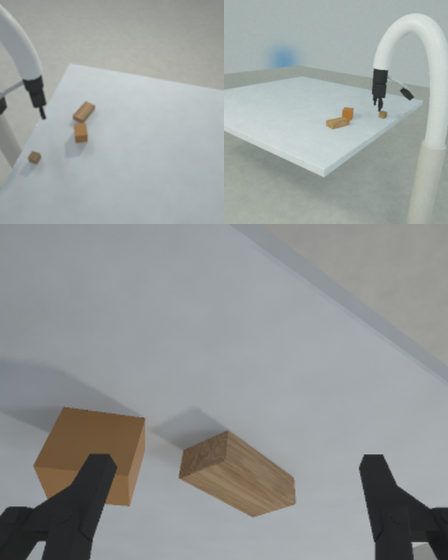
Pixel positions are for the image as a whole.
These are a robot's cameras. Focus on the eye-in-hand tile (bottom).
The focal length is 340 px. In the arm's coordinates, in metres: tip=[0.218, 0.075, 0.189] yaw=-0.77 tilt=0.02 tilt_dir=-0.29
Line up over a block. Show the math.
Block: at (237, 475)
Going straight down, the gripper lands at: (245, 308)
Error right in the picture: about -0.010 m
Error up in the picture: about -0.135 m
Picture right, in the arm's axes = (cos(yaw), sin(yaw)) = (cos(-0.77), sin(-0.77)) = (0.718, -0.696)
Picture up, in the arm's axes = (-sin(yaw), cos(yaw)) = (0.696, 0.718)
Move = error right * picture right + error up * picture up = -0.010 * (0.718, -0.696) + (-0.135) * (0.696, 0.718) = (-0.101, -0.090) m
Target = tip + move = (0.218, 0.075) + (-0.101, -0.090) = (0.117, -0.015) m
Distance to move = sqrt((-0.101)^2 + (-0.090)^2) = 0.135 m
Lined up before moving (within 0.02 m)? 0.135 >= 0.02, so no
